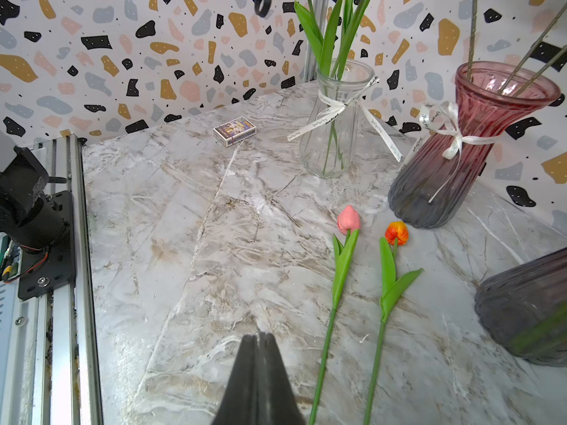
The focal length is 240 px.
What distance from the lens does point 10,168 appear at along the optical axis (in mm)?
264

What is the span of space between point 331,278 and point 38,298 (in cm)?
42.9

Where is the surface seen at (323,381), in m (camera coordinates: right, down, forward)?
(0.045, 0.185, 0.287)

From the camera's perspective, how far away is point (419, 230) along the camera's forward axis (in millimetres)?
435

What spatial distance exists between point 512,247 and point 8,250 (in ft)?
2.661

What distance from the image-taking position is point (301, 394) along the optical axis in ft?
0.908

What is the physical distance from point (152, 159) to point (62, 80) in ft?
0.841

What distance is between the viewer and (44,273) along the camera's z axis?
32.0cm

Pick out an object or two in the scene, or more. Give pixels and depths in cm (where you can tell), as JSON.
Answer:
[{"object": "small printed box", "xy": [234, 131], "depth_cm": 56.2}, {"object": "clear vase", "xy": [335, 125]}]

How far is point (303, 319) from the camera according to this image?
32.8 centimetres

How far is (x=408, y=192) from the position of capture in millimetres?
412

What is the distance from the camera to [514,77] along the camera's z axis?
1.074ft

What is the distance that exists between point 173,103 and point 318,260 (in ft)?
1.875

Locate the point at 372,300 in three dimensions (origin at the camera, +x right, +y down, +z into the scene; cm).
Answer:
(12.4, 11.6, 35.4)

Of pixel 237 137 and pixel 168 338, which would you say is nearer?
pixel 168 338

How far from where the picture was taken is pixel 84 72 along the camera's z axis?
19.42 inches

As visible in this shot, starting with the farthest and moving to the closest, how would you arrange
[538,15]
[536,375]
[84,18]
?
[84,18] > [538,15] > [536,375]

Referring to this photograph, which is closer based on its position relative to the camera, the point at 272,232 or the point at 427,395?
the point at 427,395
